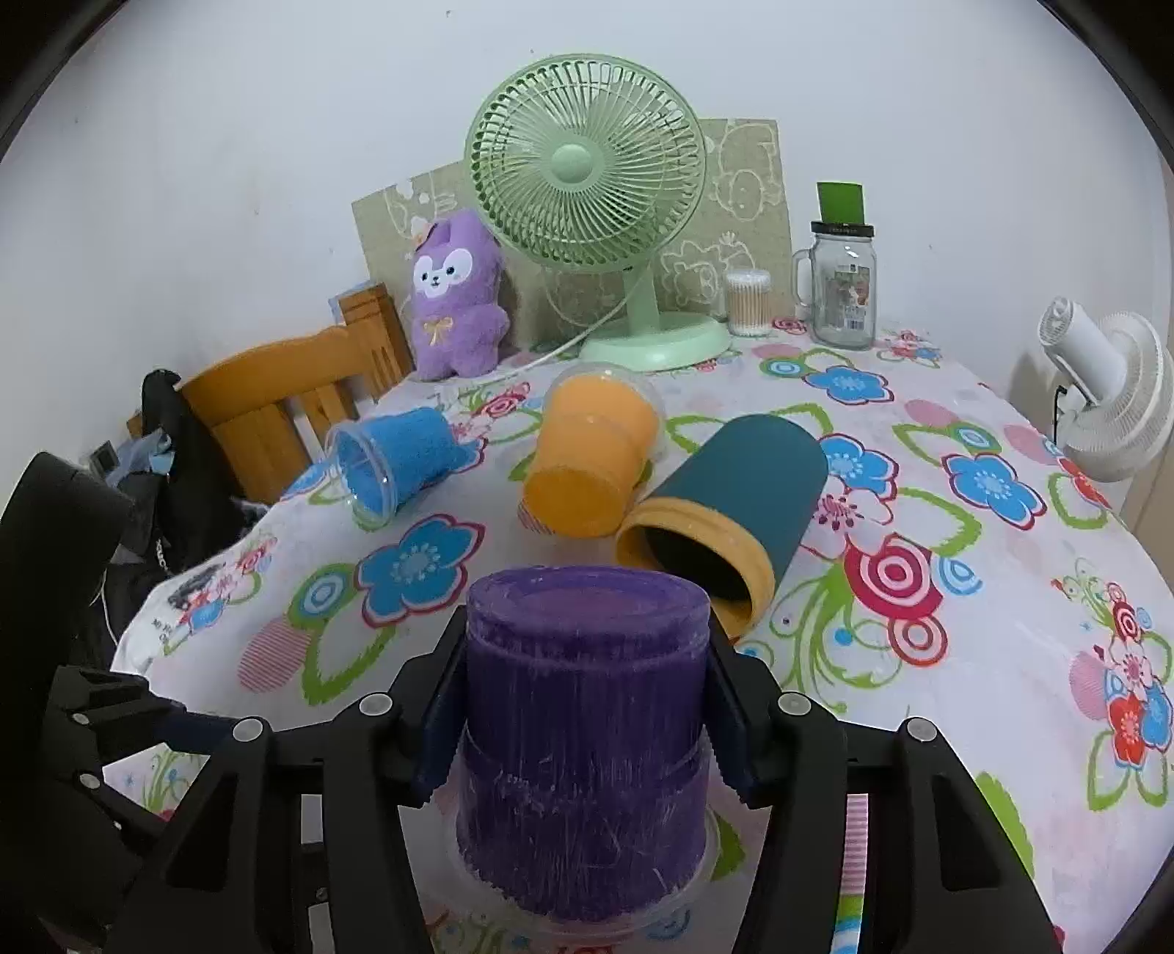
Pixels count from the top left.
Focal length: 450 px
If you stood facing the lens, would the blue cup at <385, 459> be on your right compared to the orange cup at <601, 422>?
yes
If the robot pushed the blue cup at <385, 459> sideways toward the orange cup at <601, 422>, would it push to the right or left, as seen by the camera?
right
